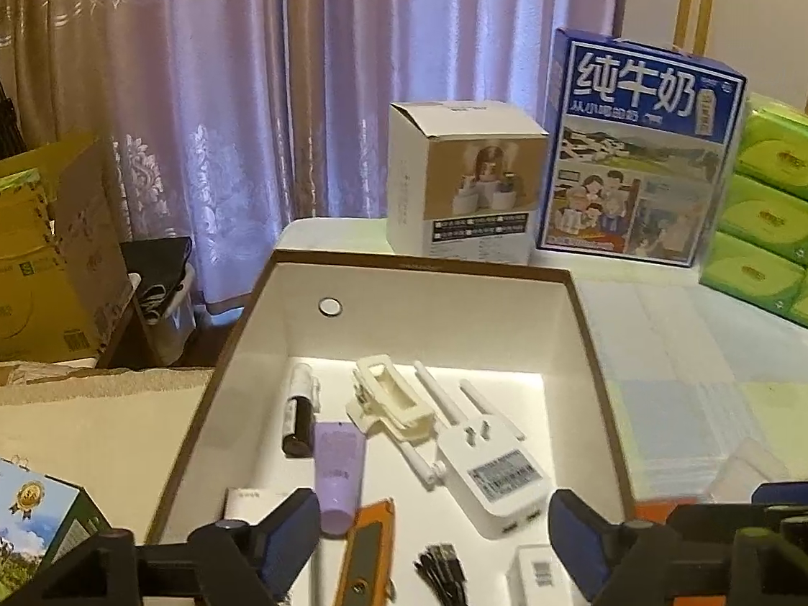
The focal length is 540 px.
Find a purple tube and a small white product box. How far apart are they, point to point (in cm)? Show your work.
Purple tube: at (338, 442), depth ≈ 41.1 cm
Small white product box: at (466, 163), depth ≈ 49.5 cm
Gap in the image plane ≈ 27.8 cm
Depth gap = 49.5 - 41.1 = 8.4 cm
Total distance = sqrt(gap in the image plane^2 + depth gap^2) = sqrt(27.8^2 + 8.4^2) = 29.0 cm
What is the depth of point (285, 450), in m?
0.40
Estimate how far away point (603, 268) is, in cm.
65.8
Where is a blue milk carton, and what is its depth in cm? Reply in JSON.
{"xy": [642, 124], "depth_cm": 55.0}
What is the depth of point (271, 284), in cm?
42.0
